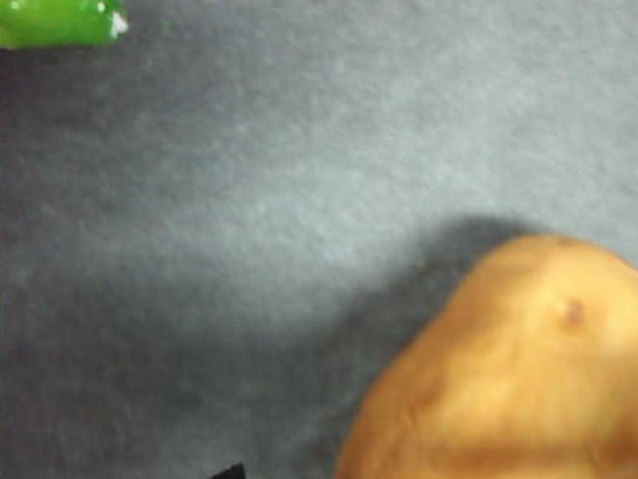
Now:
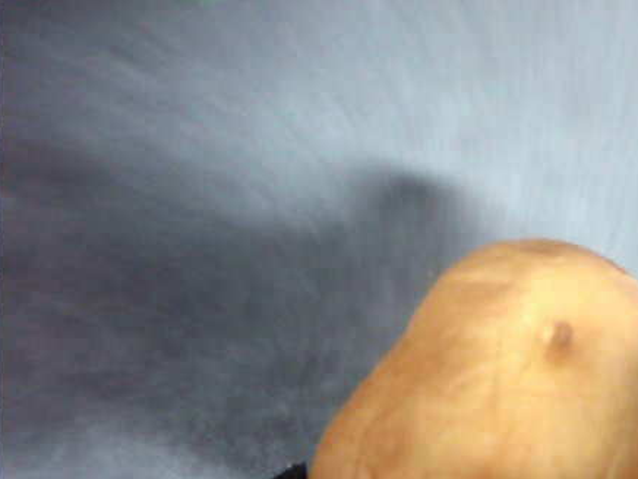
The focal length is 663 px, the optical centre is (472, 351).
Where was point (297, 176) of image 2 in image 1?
[260, 194]
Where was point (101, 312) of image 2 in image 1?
[113, 378]
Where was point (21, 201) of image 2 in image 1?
[10, 290]
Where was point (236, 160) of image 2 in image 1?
[197, 194]
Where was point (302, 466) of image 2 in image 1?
on the gripper
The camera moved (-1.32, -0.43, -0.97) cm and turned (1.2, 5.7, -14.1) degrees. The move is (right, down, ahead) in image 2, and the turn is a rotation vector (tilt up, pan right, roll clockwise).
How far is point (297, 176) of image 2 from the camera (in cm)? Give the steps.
Match in image 1: (260, 194)
Lens distortion: small
Corrected for the turn = (260, 194) rotated by (-1.2, -5.7, 14.1) degrees = (232, 147)
Shift in x = 232 − 297 = -65 px
Pixels from centre = 232 − 472 = -240 px
Depth = (focal length × move right − pixels from centre × move ahead) / shift = (663 × (-1.32) − (-240) × (-0.97)) / (-65) = (-875.16 − 232.8) / (-65) = -1107.96 / (-65) = 17.0 cm
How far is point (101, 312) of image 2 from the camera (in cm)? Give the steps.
Match in image 1: (113, 378)
Lens distortion: small
Corrected for the turn = (113, 378) rotated by (-1.2, -5.7, 14.1) degrees = (26, 292)
Shift in x = 26 − 101 = -75 px
Pixels from centre = 26 − 472 = -446 px
Depth = (focal length × move right − pixels from centre × move ahead) / shift = (663 × (-1.32) − (-446) × (-0.97)) / (-75) = (-875.16 − 432.62) / (-75) = -1307.78 / (-75) = 17.4 cm
